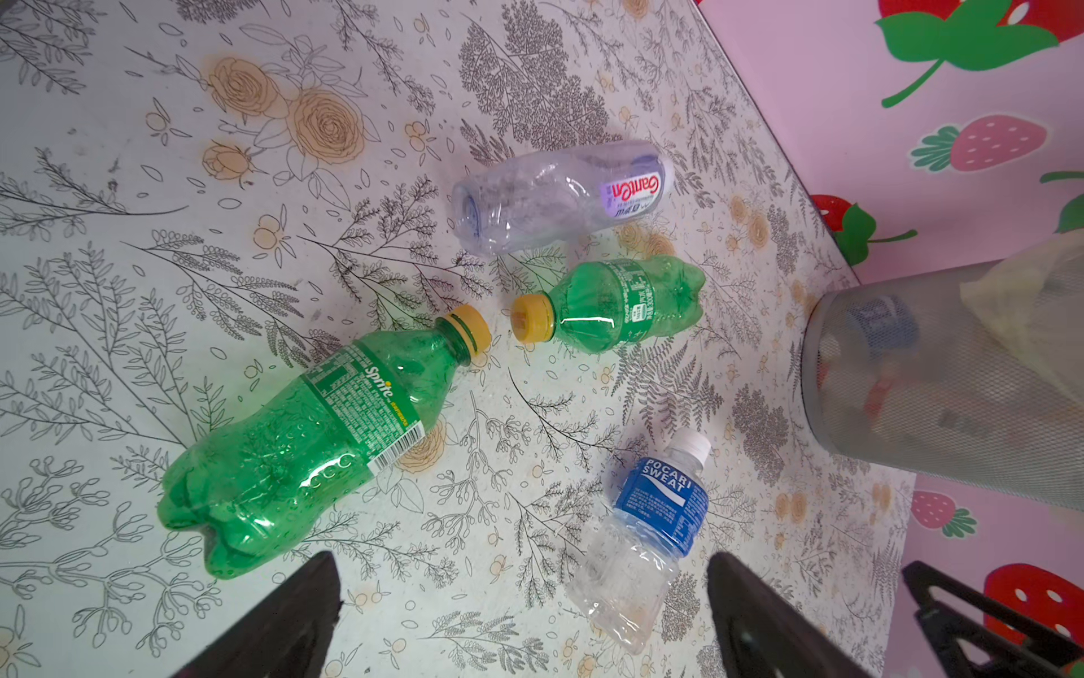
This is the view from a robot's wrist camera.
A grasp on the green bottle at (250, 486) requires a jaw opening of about 6 centimetres.
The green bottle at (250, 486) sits 16 centimetres from the camera.
